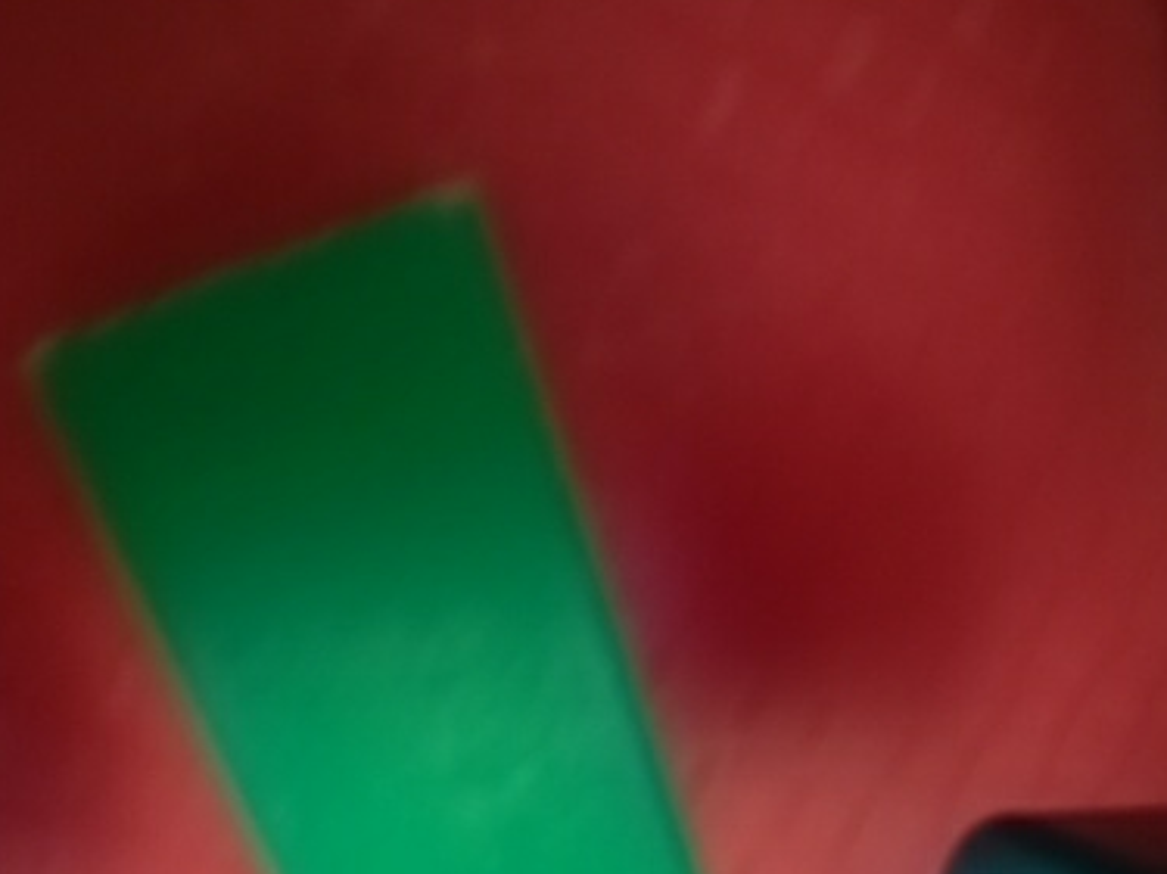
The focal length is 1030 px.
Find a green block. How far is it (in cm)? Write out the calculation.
Pixel: (378, 639)
Edge pixels: (206, 742), (605, 575)
Size in pixels = sqrt((605 - 206)**2 + (742 - 575)**2) = 433 px
Physical size ~ 3.5 cm
Distance from the camera = focal length * physical size / size in pixels = 1030 * 3.5 / 433 = 8.3 cm
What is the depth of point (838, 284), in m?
0.090
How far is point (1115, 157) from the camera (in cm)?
9.0
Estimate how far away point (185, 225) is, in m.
0.081
